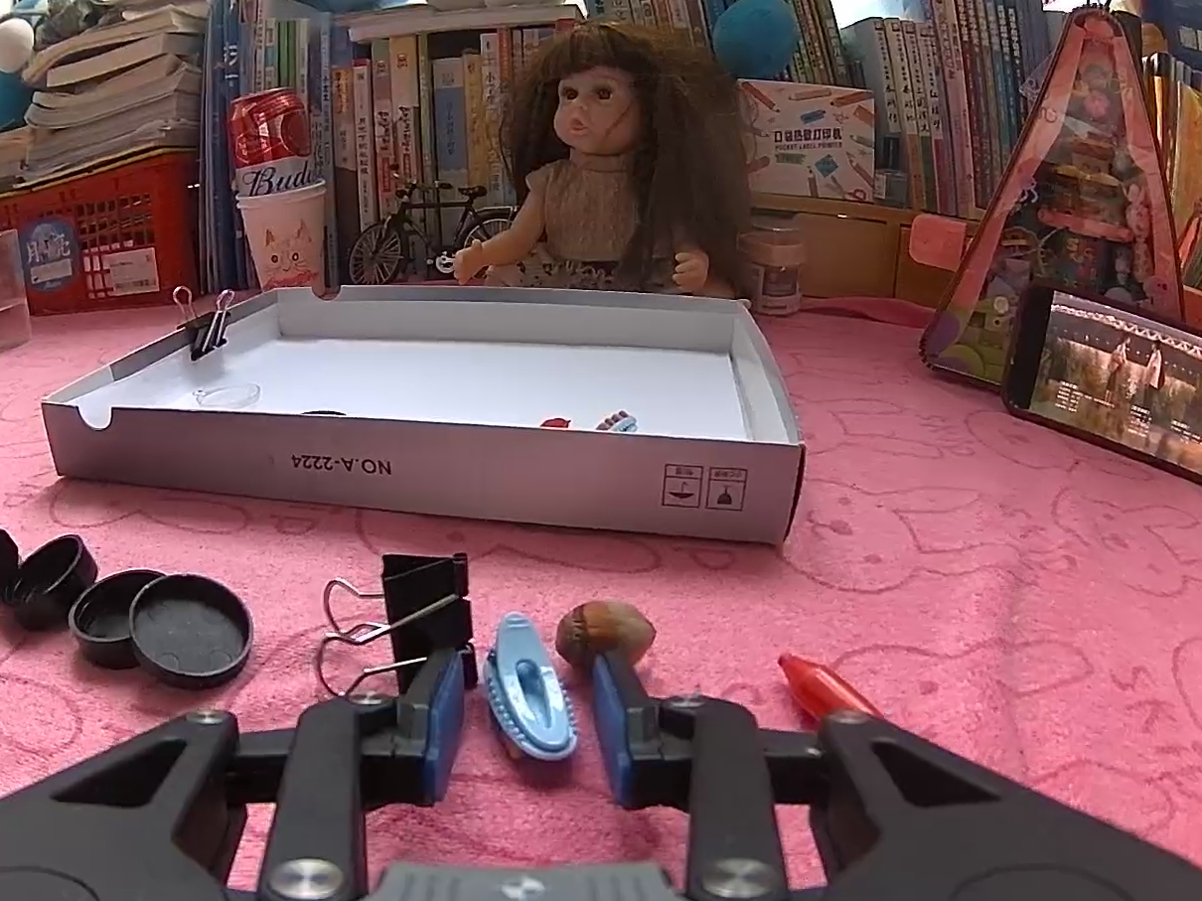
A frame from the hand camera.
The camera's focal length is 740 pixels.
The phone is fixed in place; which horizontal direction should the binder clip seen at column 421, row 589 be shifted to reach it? right
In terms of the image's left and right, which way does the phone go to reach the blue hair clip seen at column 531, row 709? left
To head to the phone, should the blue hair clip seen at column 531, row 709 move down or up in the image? up
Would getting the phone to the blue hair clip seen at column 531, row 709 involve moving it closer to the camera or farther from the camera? closer
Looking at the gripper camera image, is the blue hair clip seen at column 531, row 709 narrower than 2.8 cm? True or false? true
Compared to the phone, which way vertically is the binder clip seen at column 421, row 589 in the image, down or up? down
